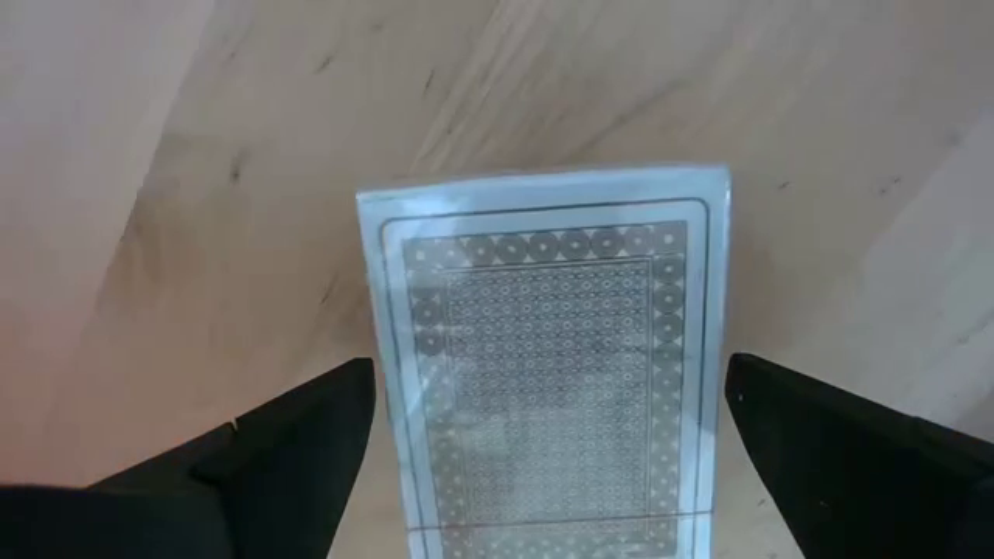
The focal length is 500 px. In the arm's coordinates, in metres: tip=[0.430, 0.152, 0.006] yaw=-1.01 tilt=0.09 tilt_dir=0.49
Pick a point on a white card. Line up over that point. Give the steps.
White card: at (542, 357)
Spot straight below the gripper: (547, 372)
Offset right in the image ≈ -0.001 m
Offset up in the image ≈ 0.009 m
Image right, in the arm's axes = (cos(yaw), sin(yaw)) = (cos(-1.01), sin(-1.01)) = (0.532, -0.847)
Image up, in the arm's axes = (-sin(yaw), cos(yaw)) = (0.847, 0.532)
Move = offset right × image right + offset up × image up = -0.001 × (0.532, -0.847) + 0.009 × (0.847, 0.532) = (0.007, 0.006) m
Target = tip + move = (0.430, 0.152) + (0.007, 0.006) = (0.437, 0.158) m
Distance to move = √(0.007² + 0.006²) = 0.009 m
Already lined up (within 0.02 m)? 0.009 < 0.02, so yes
